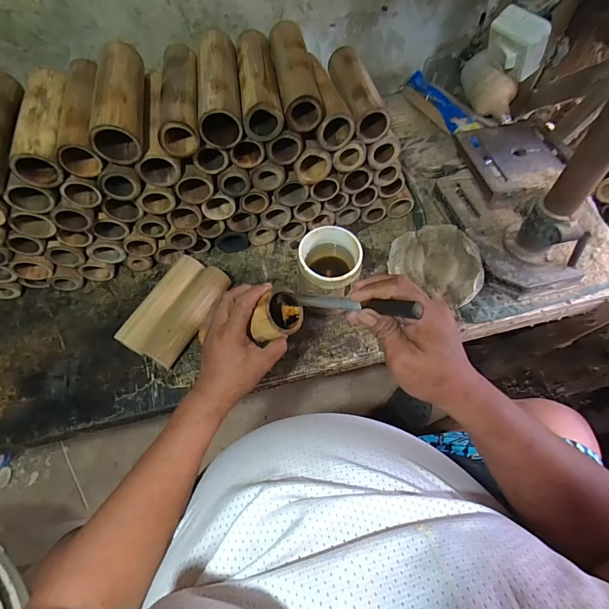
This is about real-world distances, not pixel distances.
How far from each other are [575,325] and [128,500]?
0.769 meters

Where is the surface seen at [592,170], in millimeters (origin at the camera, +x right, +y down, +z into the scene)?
(362, -169, 443)

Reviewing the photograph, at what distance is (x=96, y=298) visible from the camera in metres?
0.641

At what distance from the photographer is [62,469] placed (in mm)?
1019

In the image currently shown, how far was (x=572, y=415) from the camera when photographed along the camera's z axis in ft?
1.797

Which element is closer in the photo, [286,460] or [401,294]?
[401,294]

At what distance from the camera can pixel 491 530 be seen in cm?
26.3

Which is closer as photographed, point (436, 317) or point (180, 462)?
point (436, 317)

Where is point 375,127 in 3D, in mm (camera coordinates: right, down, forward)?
(105, -263, 523)

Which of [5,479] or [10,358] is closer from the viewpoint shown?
[10,358]

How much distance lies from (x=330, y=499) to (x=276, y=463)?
0.245ft

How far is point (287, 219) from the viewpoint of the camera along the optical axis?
625 mm

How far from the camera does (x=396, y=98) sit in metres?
0.915

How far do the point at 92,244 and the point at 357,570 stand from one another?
58.6 cm

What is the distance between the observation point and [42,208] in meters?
0.488

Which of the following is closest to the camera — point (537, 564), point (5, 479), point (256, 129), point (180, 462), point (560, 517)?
point (537, 564)

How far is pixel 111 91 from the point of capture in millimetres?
423

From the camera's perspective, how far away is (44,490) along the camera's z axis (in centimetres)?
100.5

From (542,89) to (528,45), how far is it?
0.562 metres

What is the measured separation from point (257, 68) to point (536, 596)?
0.581 m

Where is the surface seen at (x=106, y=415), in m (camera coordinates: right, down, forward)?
(-0.308, 0.172, 0.548)

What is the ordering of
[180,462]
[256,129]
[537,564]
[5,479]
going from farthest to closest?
[5,479]
[256,129]
[180,462]
[537,564]

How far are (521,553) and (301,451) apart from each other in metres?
0.189
